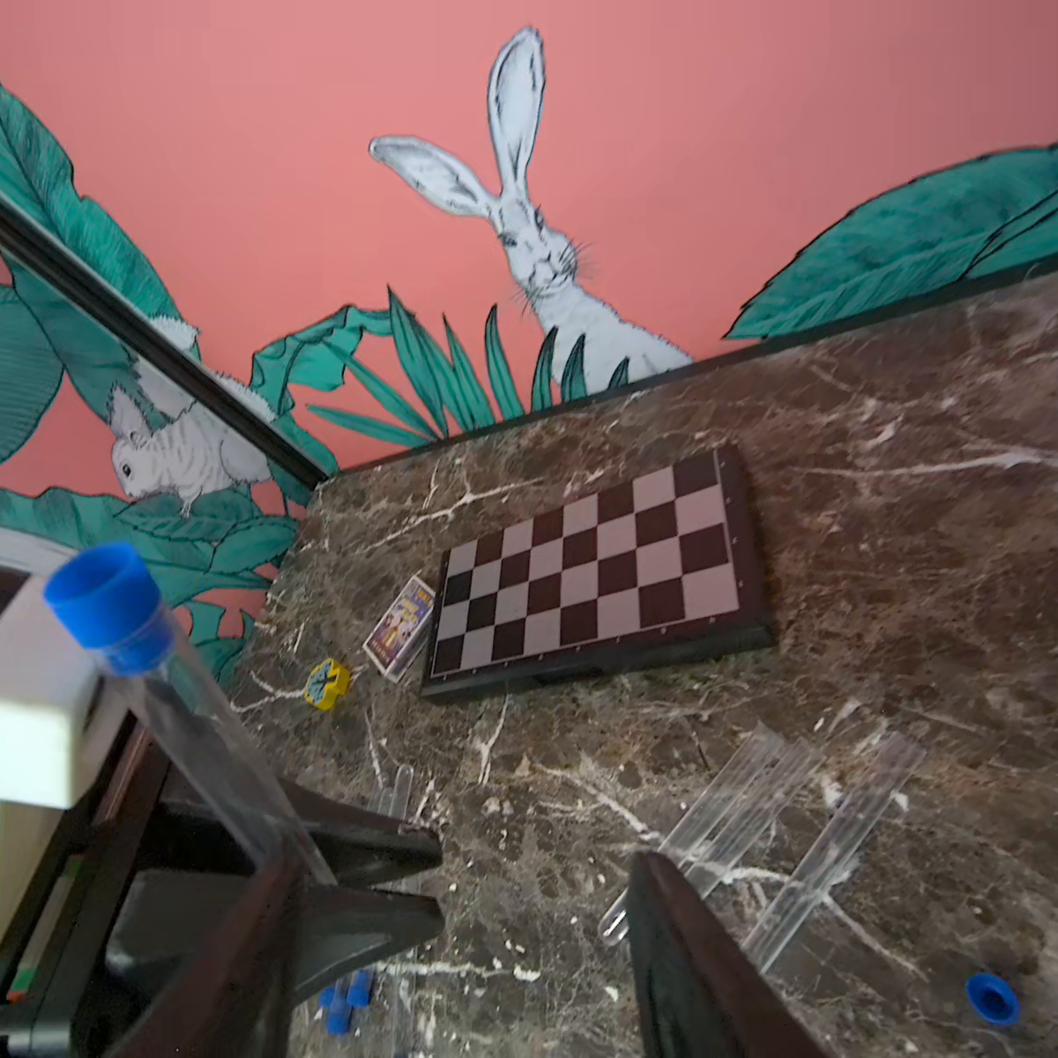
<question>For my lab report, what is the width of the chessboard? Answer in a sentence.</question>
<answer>I'd say 144 mm.</answer>
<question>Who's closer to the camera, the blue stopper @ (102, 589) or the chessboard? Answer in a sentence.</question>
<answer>Pretty sure it's the blue stopper.</answer>
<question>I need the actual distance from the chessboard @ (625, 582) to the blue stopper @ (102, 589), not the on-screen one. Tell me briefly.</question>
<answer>Just about 384 mm.</answer>
